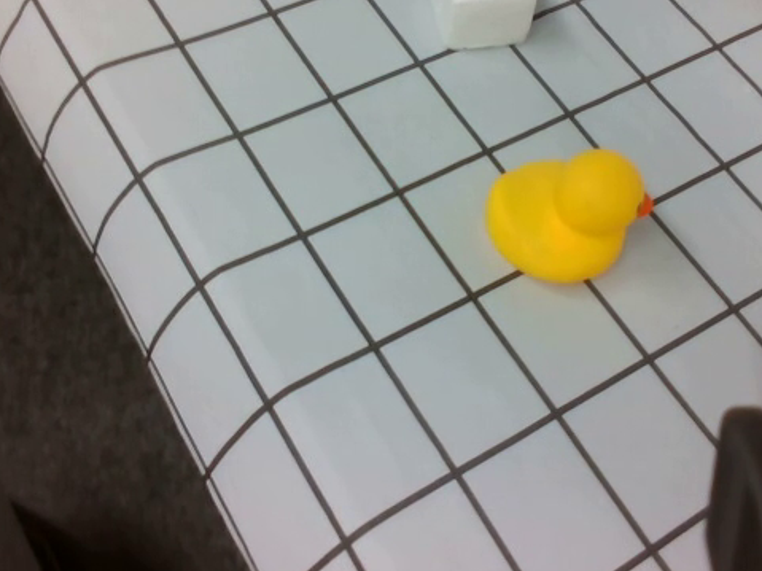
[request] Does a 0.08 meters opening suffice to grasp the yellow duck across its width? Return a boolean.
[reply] true
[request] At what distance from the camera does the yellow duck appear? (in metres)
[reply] 0.327 meters
